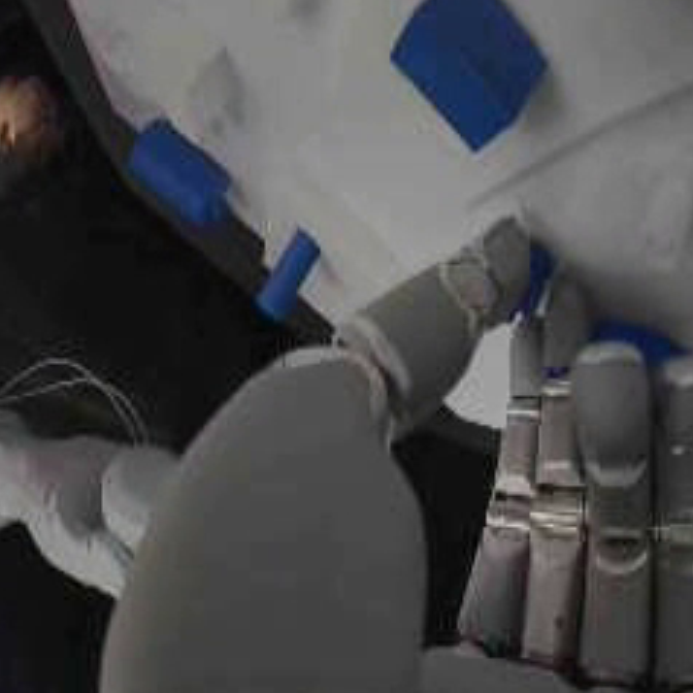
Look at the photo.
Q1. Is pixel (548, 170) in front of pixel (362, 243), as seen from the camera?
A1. Yes.

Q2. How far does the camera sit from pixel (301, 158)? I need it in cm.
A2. 17.2 centimeters.

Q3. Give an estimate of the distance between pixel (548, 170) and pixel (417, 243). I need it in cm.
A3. 7.5 centimeters.

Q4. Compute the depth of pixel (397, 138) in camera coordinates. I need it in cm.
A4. 11.9 centimeters.

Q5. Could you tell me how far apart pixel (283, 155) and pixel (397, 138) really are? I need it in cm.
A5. 7.8 centimeters.

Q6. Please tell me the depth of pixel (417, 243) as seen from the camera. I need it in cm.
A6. 15.9 centimeters.

